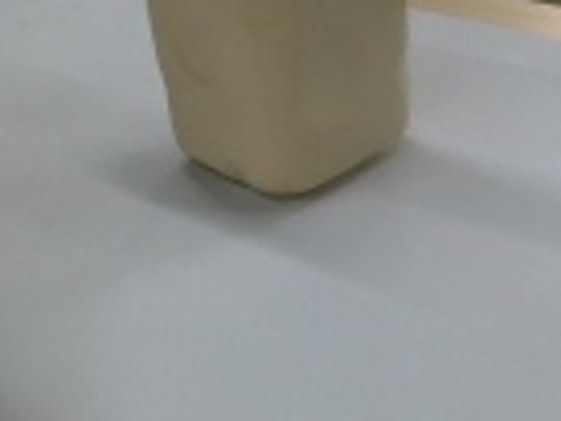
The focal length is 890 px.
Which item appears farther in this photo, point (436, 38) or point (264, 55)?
point (436, 38)

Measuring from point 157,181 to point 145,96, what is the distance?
91 mm

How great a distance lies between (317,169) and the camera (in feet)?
1.13

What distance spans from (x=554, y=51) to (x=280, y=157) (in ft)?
0.63

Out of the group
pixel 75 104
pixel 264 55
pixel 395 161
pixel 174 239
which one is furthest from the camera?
pixel 75 104

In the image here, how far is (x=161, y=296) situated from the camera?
1.005 ft

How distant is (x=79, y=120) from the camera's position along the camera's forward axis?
436mm

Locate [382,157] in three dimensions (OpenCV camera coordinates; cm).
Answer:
(4.3, -2.2, 37.3)

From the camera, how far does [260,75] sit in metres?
0.32

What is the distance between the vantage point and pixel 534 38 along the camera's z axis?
1.539 feet

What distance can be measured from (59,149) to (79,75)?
0.09 metres

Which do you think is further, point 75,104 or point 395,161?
point 75,104

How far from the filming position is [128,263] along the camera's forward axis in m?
0.33

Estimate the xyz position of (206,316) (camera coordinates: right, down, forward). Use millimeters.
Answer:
(-24, 35, 293)

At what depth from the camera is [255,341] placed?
279 mm

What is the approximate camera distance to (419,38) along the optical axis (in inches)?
19.07

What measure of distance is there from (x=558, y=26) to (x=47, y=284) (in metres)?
0.36

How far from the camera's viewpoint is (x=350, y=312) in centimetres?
28.7

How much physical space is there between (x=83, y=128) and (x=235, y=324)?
0.18 m

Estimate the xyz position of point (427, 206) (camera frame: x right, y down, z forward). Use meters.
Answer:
(0.057, -0.001, 0.337)

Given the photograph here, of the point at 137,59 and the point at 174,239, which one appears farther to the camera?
the point at 137,59

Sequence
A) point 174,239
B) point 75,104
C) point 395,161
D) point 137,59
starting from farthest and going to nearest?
point 137,59
point 75,104
point 395,161
point 174,239

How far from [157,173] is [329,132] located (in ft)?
0.27
